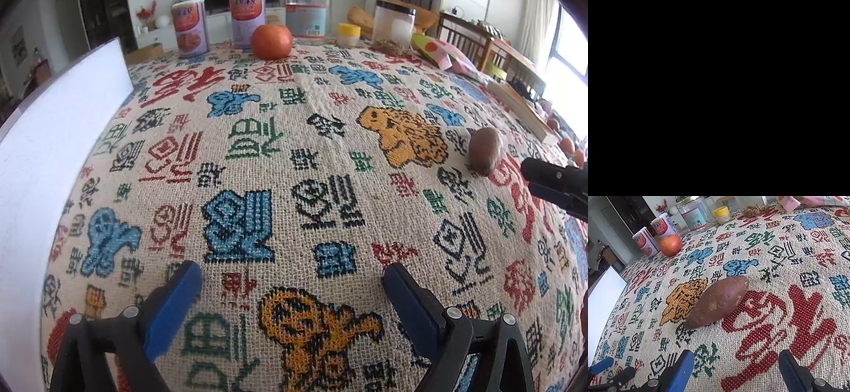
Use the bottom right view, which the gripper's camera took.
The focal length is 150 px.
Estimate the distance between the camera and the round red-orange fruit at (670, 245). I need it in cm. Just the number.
36.3
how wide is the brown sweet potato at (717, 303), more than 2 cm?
Yes.
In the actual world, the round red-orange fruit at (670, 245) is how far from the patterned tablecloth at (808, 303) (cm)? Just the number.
37.5
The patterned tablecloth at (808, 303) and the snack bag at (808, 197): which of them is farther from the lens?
snack bag
